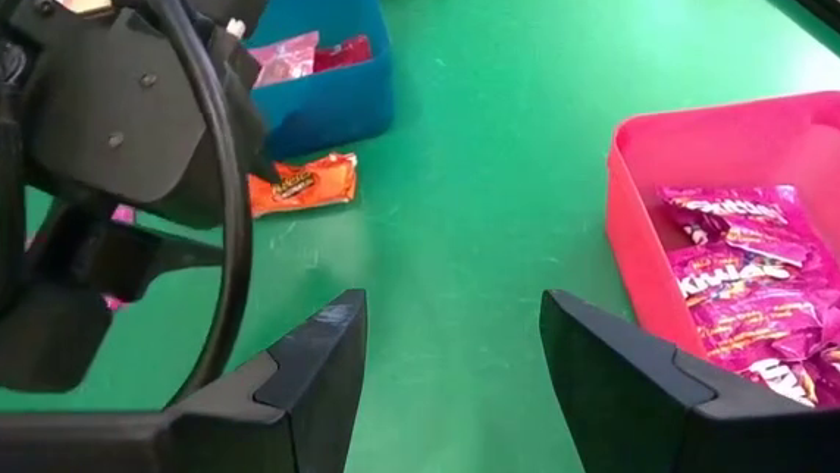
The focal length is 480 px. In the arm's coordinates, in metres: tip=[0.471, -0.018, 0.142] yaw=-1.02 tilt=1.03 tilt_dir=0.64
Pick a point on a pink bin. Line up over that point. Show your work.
Pink bin: pixel (809, 141)
Going straight down, the gripper lands at: (486, 461)
Offset right in the image ≈ 0.183 m
Offset up in the image ≈ 0.139 m
Image right, in the arm's axes = (cos(yaw), sin(yaw)) = (cos(-1.02), sin(-1.02)) = (0.523, -0.852)
Image up, in the arm's axes = (-sin(yaw), cos(yaw)) = (0.852, 0.523)
Move = offset right × image right + offset up × image up = 0.183 × (0.523, -0.852) + 0.139 × (0.852, 0.523) = (0.214, -0.083) m
Goal = tip + move = (0.471, -0.018) + (0.214, -0.083) = (0.685, -0.101) m
Distance to move = √(0.214² + (-0.083)²) = 0.230 m
Lined up to begin with (within 0.02 m)? 0.230 ≥ 0.02, so no
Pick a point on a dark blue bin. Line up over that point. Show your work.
Dark blue bin: pixel (326, 109)
Going straight down, the gripper lands at: (486, 461)
Offset right in the image ≈ -0.086 m
Offset up in the image ≈ 0.206 m
Image right, in the arm's axes = (cos(yaw), sin(yaw)) = (cos(-1.02), sin(-1.02)) = (0.523, -0.852)
Image up, in the arm's axes = (-sin(yaw), cos(yaw)) = (0.852, 0.523)
Move = offset right × image right + offset up × image up = -0.086 × (0.523, -0.852) + 0.206 × (0.852, 0.523) = (0.131, 0.181) m
Goal = tip + move = (0.471, -0.018) + (0.131, 0.181) = (0.602, 0.163) m
Distance to move = √(0.131² + 0.181²) = 0.223 m
Lined up to begin with (within 0.02 m)? 0.223 ≥ 0.02, so no
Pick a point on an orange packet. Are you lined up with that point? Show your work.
Orange packet: pixel (320, 184)
Going straight down, the gripper lands at: (486, 461)
Offset right in the image ≈ -0.090 m
Offset up in the image ≈ 0.161 m
Image right, in the arm's axes = (cos(yaw), sin(yaw)) = (cos(-1.02), sin(-1.02)) = (0.523, -0.852)
Image up, in the arm's axes = (-sin(yaw), cos(yaw)) = (0.852, 0.523)
Move = offset right × image right + offset up × image up = -0.090 × (0.523, -0.852) + 0.161 × (0.852, 0.523) = (0.090, 0.161) m
Goal = tip + move = (0.471, -0.018) + (0.090, 0.161) = (0.561, 0.143) m
Distance to move = √(0.090² + 0.161²) = 0.184 m
Lined up (within 0.02 m)? 0.184 ≥ 0.02, so no
